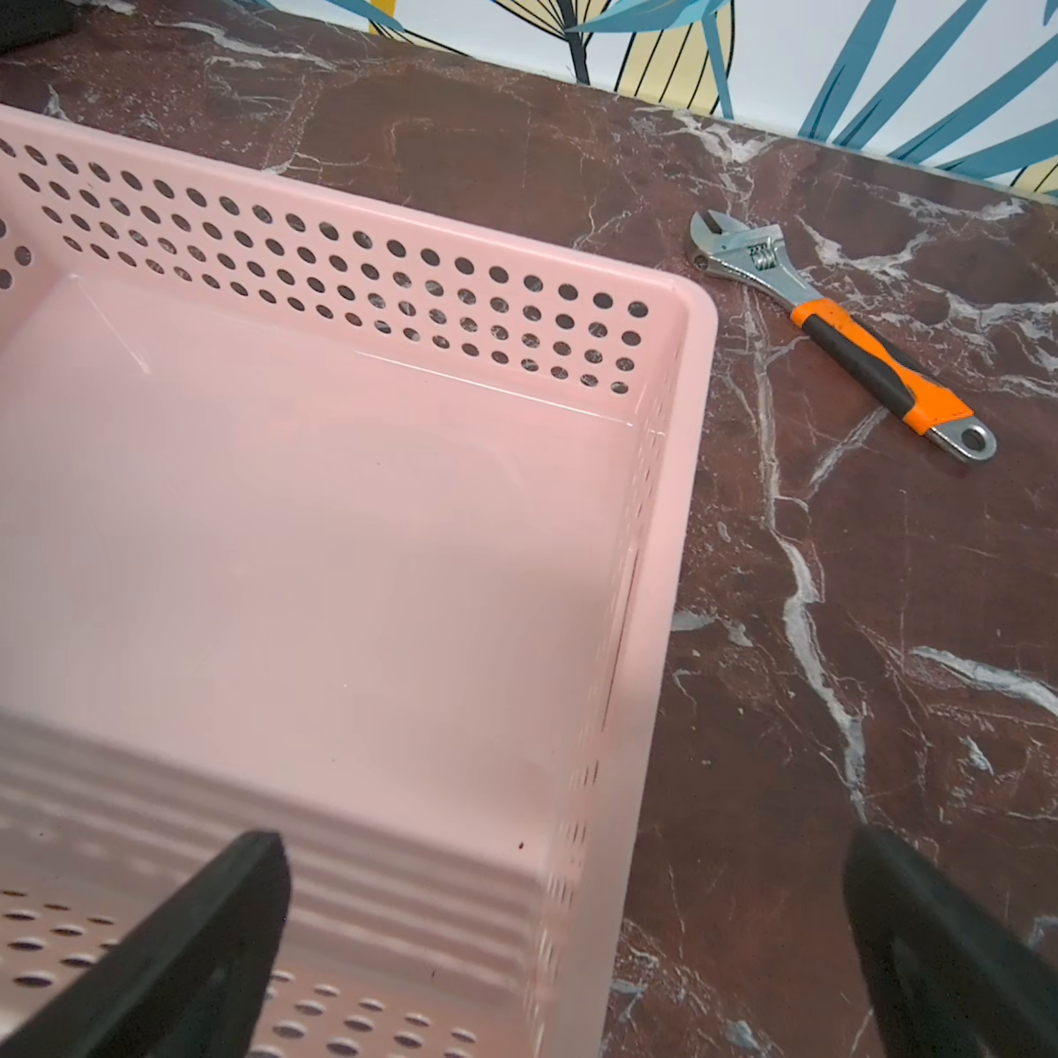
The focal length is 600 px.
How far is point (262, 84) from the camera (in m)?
0.394
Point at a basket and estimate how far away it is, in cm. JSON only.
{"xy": [212, 501], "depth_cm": 26.7}
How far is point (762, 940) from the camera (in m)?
0.215
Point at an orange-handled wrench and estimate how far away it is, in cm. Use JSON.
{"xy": [734, 251], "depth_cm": 34.3}
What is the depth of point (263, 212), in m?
0.252
